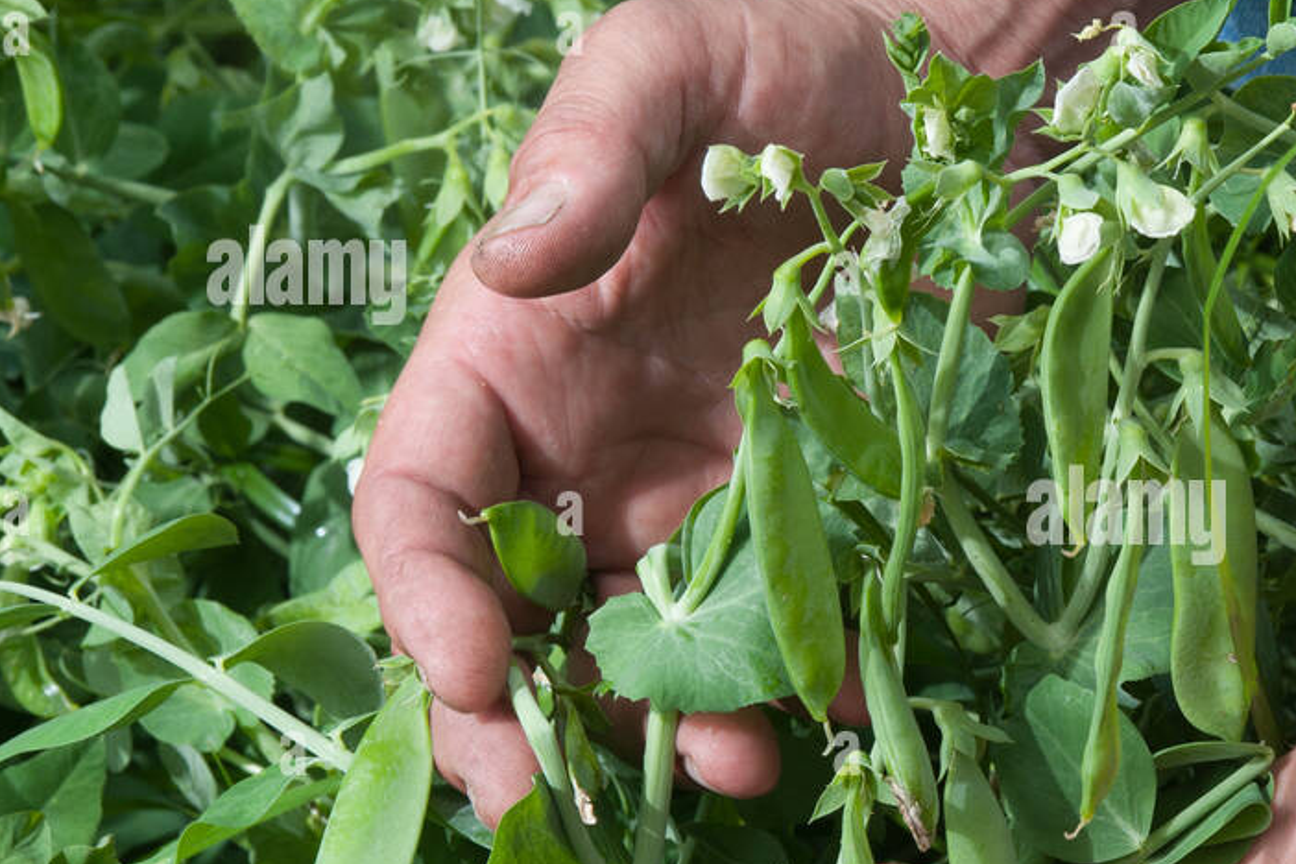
The physical length of the flat green pea pod seen at (x=789, y=538) comes to roughly 63 mm.
Measured from the camera, the flat green pea pod seen at (x=789, y=538) is 541 mm away.
